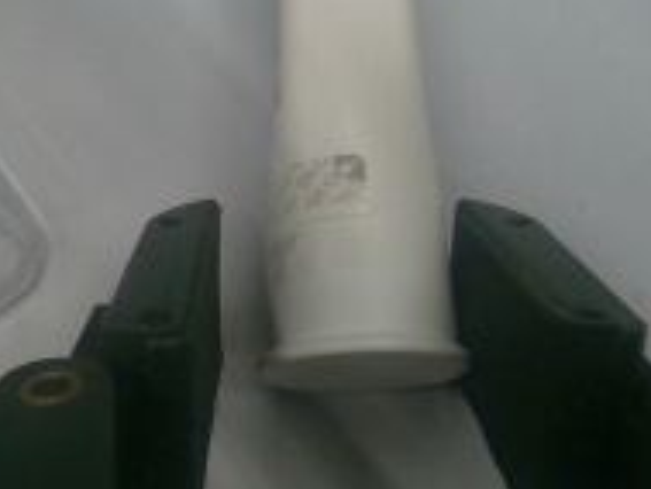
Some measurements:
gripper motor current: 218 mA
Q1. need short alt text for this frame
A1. White tube between dark gripper jaws

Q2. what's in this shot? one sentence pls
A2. A white tube-like object with faint grey printing and a flared end sits between two dark gripper jaws over a pale surface.

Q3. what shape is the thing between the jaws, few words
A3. Roughly cylindrical, flared at one end

Q4. Pixel [397, 325] nearer to the lens than pixel [308, 411]? True or false?
A4. True.

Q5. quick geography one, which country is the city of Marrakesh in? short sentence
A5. Marrakesh is in Morocco.

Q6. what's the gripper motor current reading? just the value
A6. 218 mA

Q7. Is the gap between the camera and pixel [404, 177] smaller than 4 centimetres? True or false?
A7. False.

